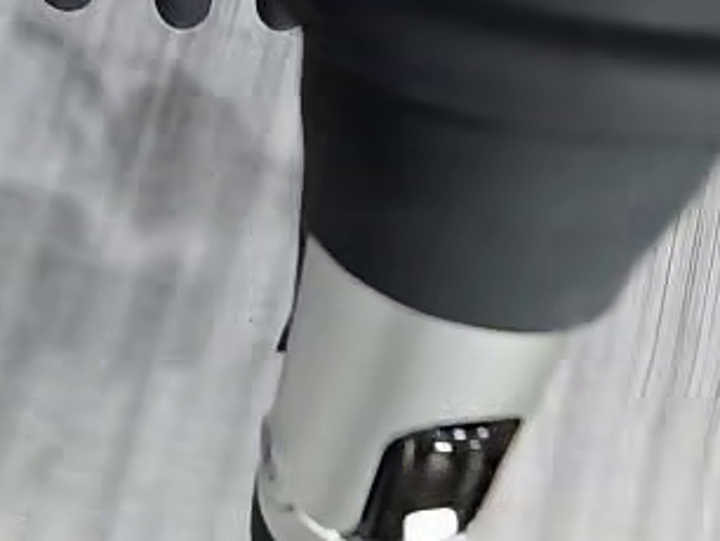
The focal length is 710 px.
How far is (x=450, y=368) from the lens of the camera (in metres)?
0.091

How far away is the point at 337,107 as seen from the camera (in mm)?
74

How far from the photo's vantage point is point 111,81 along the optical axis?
56.1cm

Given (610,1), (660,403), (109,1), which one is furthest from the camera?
(660,403)

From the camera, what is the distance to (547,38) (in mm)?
61

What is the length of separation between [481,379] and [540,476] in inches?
29.31

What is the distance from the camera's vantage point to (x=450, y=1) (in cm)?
6.1

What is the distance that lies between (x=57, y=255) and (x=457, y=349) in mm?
540

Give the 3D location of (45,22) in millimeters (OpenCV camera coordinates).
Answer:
(-258, -203, 540)

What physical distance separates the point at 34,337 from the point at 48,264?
0.060 meters

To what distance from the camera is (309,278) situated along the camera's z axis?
0.095 meters

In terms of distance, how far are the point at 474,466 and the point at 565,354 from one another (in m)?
0.716

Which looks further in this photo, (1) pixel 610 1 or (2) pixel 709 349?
(2) pixel 709 349

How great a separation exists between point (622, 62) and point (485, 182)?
1.7cm

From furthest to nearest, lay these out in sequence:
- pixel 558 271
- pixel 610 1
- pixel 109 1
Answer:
pixel 109 1 → pixel 558 271 → pixel 610 1

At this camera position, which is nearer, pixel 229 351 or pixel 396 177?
pixel 396 177

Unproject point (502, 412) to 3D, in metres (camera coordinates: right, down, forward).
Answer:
(0.019, 0.019, 0.103)

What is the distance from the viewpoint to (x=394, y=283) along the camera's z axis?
8.4cm

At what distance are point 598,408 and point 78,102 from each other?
0.619m

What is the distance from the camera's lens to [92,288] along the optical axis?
0.574 metres

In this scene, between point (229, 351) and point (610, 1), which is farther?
point (229, 351)

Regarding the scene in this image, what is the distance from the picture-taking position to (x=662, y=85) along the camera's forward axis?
63 millimetres

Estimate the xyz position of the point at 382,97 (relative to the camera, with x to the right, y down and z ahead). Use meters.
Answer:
(0.002, -0.017, 0.069)
